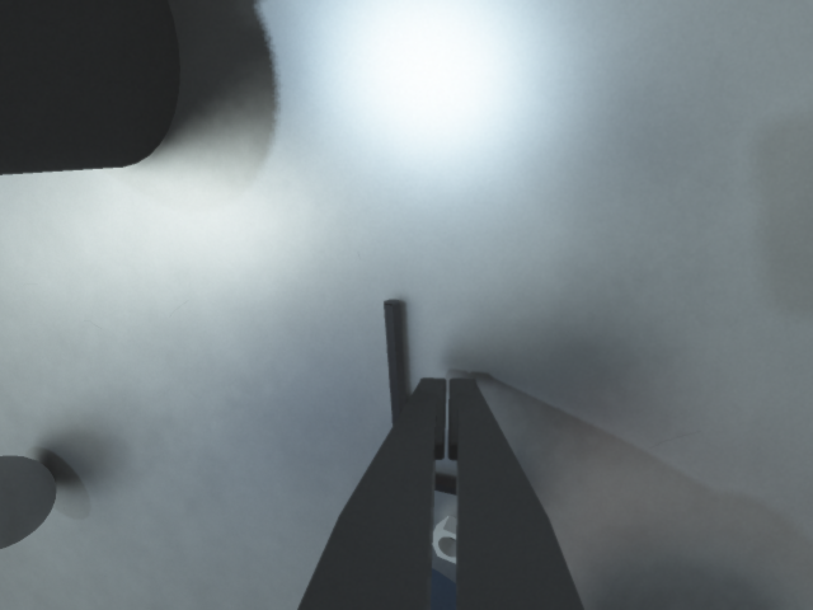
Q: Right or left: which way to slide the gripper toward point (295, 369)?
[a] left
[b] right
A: [a] left
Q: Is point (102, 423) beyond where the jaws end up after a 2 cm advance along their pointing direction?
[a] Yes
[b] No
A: [a] Yes
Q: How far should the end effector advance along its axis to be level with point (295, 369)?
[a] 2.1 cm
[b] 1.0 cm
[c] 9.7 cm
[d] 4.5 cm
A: [a] 2.1 cm
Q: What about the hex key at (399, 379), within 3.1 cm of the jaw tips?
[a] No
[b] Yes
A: [b] Yes
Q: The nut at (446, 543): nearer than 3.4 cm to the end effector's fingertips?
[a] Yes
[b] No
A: [b] No
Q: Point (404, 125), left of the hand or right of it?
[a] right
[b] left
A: [b] left
